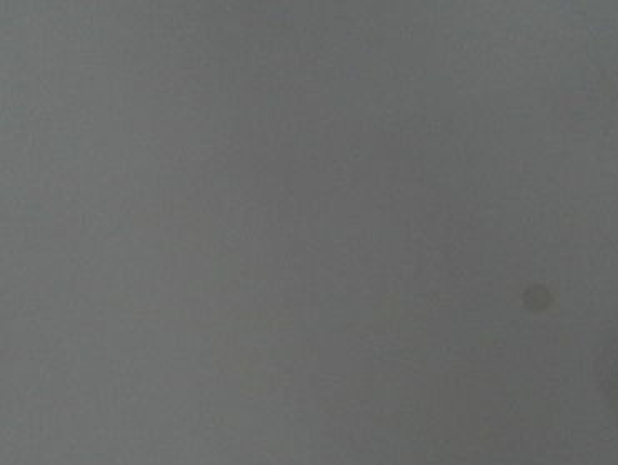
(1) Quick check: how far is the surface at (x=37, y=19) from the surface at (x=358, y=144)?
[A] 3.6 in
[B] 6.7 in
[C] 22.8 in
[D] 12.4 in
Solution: [B]
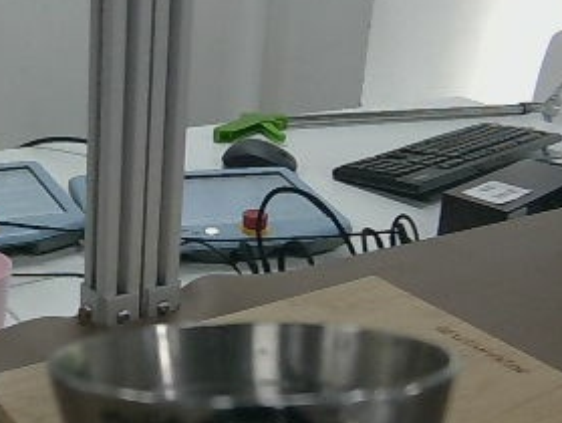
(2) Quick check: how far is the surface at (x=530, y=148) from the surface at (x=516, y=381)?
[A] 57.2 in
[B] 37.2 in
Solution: [B]
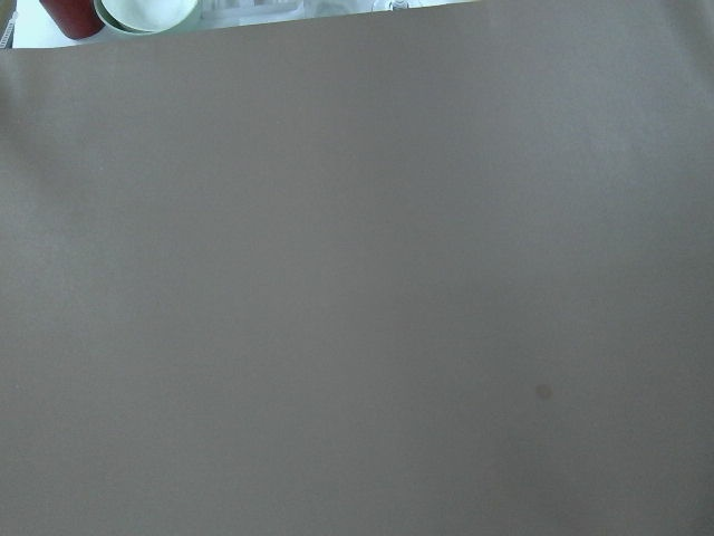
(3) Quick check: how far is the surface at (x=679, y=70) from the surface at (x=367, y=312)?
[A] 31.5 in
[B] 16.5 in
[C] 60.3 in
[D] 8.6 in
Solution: [B]
